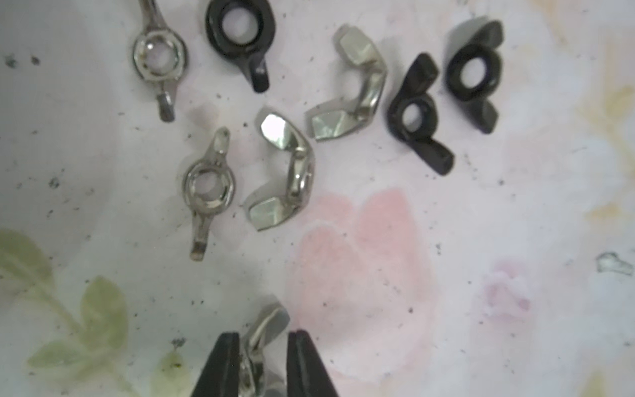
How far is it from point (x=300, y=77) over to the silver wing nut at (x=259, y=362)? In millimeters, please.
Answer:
The distance is about 87mm.
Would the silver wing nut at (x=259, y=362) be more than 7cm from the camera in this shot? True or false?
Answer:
true
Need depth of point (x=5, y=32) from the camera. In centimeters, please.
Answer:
It's about 7.9cm away.
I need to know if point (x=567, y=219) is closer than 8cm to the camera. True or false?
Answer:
false
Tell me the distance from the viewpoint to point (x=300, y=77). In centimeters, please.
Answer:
Approximately 10.5cm.
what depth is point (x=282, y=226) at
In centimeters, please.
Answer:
11.3cm.
